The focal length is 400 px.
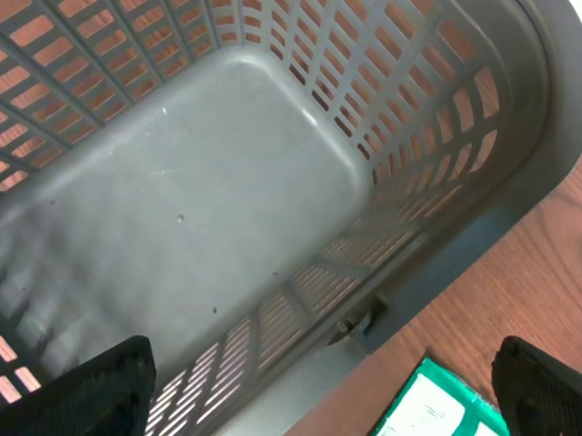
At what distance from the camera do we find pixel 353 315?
0.155 meters

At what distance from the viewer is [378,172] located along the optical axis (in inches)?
16.38

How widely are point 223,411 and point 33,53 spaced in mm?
289

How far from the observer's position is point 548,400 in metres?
0.070

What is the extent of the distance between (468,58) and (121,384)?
263mm

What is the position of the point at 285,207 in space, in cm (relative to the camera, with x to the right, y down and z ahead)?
(-0.5, -1.1, 42.1)

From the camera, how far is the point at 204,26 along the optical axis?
1.261 feet

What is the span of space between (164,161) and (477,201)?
1.086 ft

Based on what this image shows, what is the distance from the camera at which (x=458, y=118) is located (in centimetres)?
27.2

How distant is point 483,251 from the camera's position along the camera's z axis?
159 mm

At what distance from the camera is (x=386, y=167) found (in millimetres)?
399

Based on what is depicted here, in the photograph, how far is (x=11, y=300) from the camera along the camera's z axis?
0.395 m

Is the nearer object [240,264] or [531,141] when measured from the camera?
[531,141]

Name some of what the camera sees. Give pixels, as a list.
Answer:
- grey basket (466, 182)

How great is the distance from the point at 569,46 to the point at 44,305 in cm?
46.8

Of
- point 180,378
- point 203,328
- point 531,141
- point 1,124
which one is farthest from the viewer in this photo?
point 203,328

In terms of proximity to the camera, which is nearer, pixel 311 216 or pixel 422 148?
pixel 422 148

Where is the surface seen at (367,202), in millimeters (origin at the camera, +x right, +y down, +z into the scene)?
(84, -16, 421)
